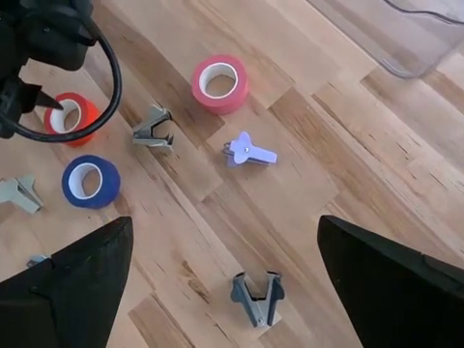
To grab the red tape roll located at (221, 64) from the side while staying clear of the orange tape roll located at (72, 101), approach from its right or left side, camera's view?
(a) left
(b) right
b
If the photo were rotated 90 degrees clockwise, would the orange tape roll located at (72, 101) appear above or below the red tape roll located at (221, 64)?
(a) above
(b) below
a
